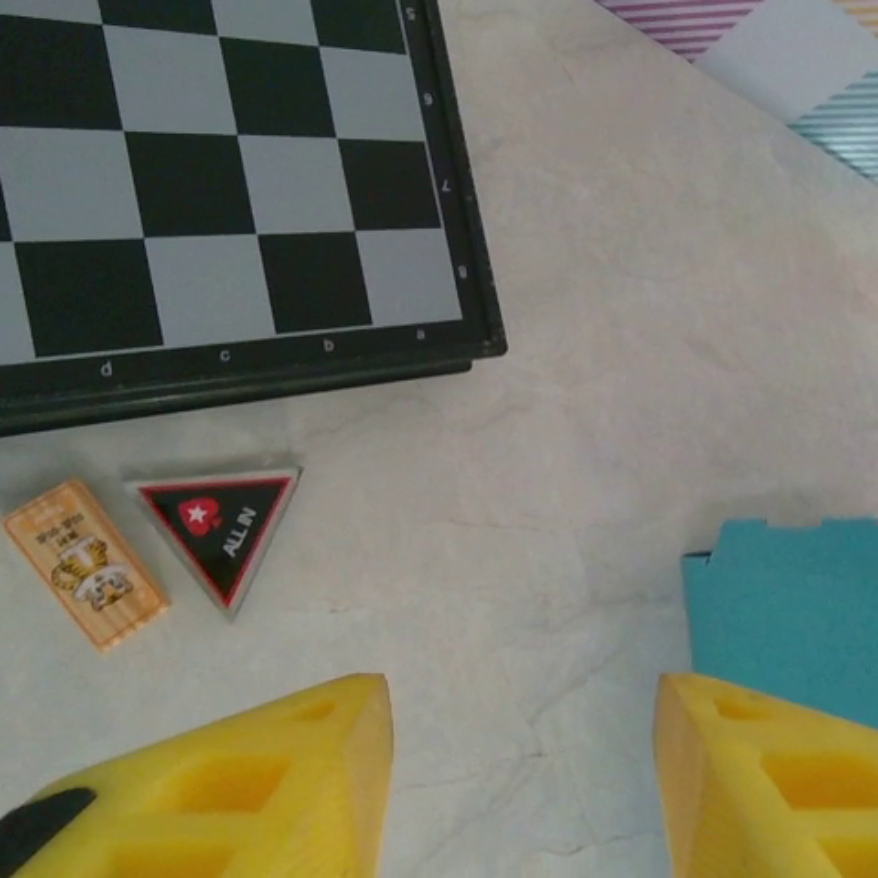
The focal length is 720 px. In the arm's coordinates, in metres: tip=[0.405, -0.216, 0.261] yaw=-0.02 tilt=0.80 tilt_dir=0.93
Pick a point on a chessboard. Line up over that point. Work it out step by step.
Chessboard: at (209, 200)
Where the gripper would land: (227, 613)
Error right in the picture ≈ -0.021 m
Error up in the picture ≈ 0.156 m
Picture right, in the arm's axes = (cos(yaw), sin(yaw)) = (cos(-0.02), sin(-0.02)) = (1.000, -0.020)
Picture up, in the arm's axes = (-sin(yaw), cos(yaw)) = (0.020, 1.000)
Move = error right · picture right + error up · picture up = -0.021 · (1.000, -0.020) + 0.156 · (0.020, 1.000) = (-0.018, 0.156) m
Goal = tip + move = (0.405, -0.216) + (-0.018, 0.156) = (0.387, -0.060) m
Distance to move = √((-0.018)² + 0.156²) = 0.157 m
Already lined up (within 0.02 m)? 0.157 ≥ 0.02, so no
